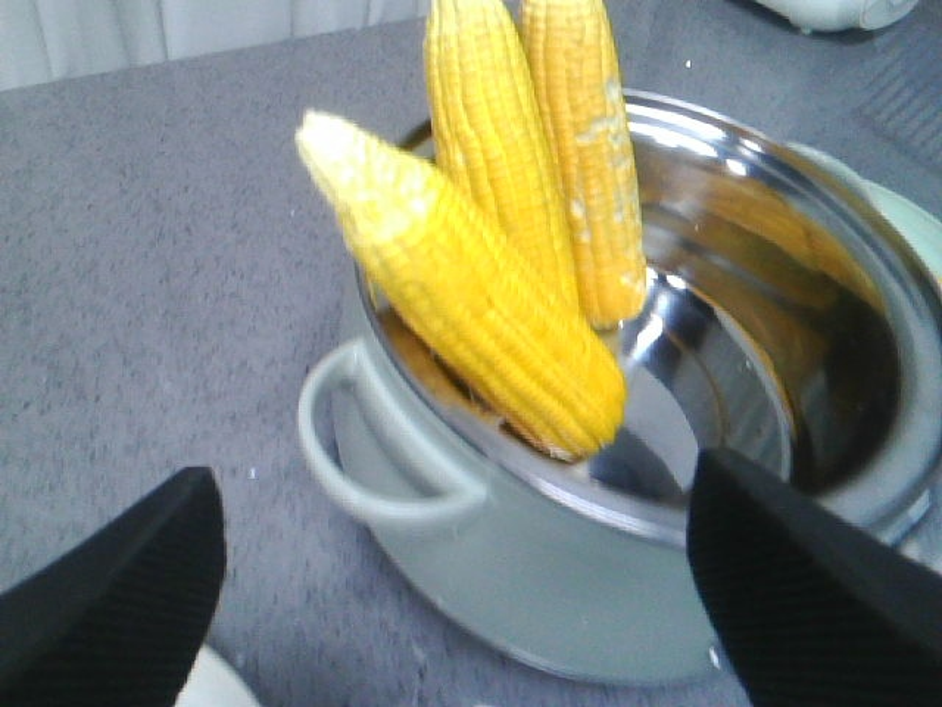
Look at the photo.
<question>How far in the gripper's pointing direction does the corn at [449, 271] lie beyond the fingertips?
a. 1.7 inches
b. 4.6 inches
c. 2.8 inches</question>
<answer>b</answer>
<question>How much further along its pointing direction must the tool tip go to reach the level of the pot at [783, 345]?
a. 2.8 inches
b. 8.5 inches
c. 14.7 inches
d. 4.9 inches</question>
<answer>b</answer>
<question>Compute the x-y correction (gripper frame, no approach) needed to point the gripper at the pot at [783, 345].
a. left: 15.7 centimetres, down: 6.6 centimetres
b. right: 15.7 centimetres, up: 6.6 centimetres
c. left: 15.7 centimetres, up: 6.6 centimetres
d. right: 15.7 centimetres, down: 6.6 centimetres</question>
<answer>d</answer>
